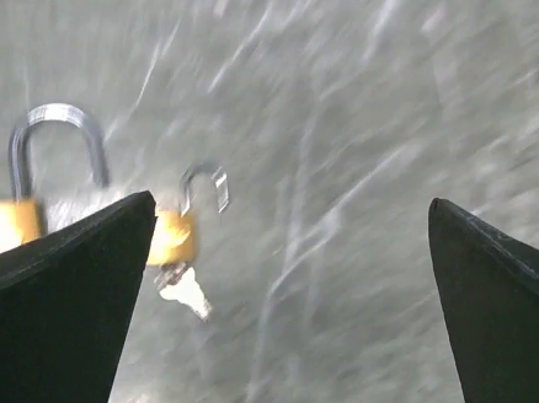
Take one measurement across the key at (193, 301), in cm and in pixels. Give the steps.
Real span ≈ 3.2 cm
Endpoints: (176, 281), (207, 318)
Span in the image = √((207 - 176)² + (318 - 281)²) = 48 px
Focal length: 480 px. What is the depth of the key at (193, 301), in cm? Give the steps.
Distance = focal length × real span / span in the image = 480 × 3.2 / 48 = 32.0 cm
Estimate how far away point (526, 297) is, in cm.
8.2
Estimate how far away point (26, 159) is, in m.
0.32
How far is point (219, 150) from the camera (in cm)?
34.9
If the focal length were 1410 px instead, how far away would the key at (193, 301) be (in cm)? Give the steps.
Distance = focal length × real span / span in the image = 1410 × 3.2 / 48 = 94.0 cm
